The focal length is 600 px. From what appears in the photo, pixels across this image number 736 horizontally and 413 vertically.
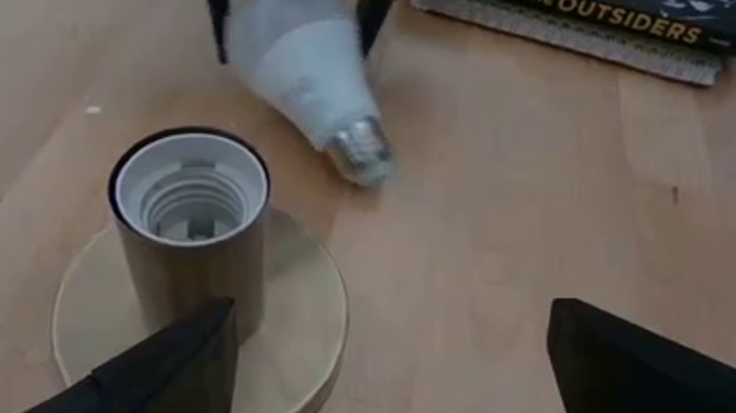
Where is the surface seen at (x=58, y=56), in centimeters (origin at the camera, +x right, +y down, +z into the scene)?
(-14.9, -7.2, 28.3)

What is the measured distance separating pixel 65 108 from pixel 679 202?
280 mm

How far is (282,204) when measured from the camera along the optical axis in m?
0.244

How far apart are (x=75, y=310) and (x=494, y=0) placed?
27.2 cm

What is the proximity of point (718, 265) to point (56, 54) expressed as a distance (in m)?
0.314

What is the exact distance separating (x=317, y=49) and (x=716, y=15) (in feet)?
0.783

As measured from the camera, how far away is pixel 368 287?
224 millimetres

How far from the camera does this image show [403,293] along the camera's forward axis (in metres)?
0.225

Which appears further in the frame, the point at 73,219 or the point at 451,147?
the point at 451,147

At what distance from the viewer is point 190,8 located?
0.322 meters

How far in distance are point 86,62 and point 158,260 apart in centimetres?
18.4

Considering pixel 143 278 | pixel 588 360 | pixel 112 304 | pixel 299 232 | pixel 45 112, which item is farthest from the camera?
pixel 45 112

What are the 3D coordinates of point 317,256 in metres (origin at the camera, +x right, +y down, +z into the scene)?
(-0.018, 0.018, 0.213)

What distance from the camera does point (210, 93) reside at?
28.1cm

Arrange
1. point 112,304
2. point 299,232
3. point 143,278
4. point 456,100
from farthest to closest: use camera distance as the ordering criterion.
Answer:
point 456,100 → point 299,232 → point 112,304 → point 143,278

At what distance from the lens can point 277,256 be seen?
0.689 ft

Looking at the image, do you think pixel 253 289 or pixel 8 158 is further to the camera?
pixel 8 158

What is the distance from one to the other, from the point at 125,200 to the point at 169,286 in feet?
0.080

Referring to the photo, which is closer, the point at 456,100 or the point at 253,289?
the point at 253,289

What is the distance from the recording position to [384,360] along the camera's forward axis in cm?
20.6

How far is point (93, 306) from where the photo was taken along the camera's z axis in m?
0.188

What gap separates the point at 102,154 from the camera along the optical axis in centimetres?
24.7

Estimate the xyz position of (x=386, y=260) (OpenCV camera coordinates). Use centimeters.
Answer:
(0.7, 2.1, 23.4)
